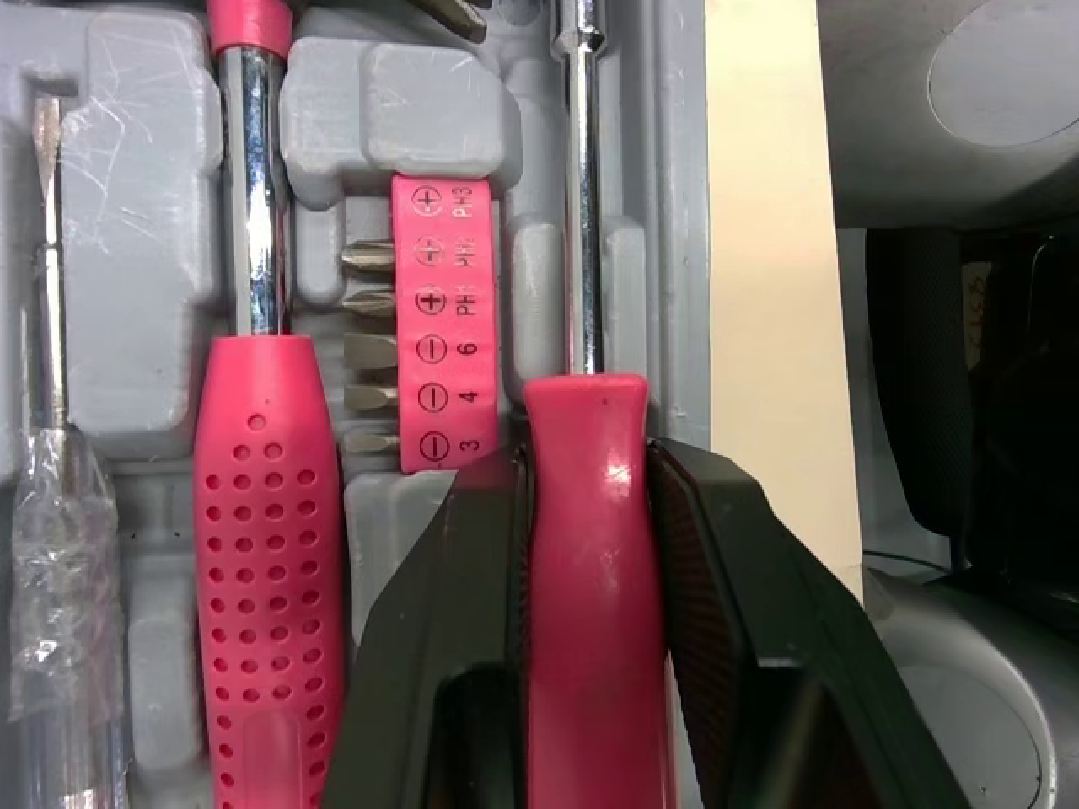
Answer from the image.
the pink bit holder near (444, 321) tip-to-tip length (millimeters) = 49
width of the pink bit holder near (444, 321) in scene (millimeters) = 17
viewer distance to the pink bit holder near (444, 321) (millimeters) = 109
